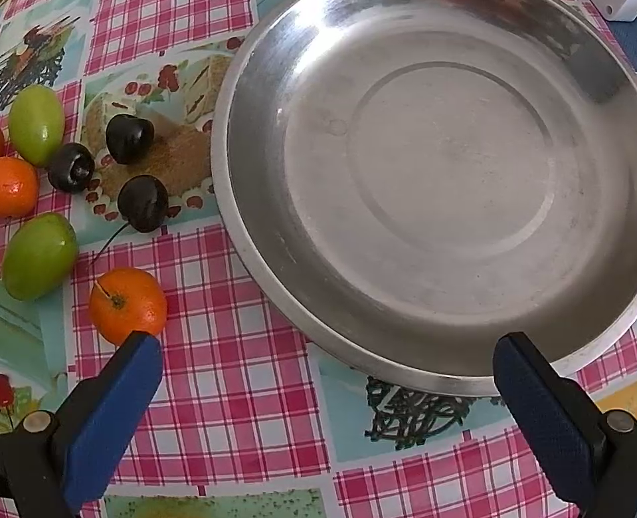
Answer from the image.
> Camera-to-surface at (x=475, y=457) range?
Approx. 158 mm
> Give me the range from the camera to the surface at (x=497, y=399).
Approx. 165 mm
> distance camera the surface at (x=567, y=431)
Approx. 66 mm
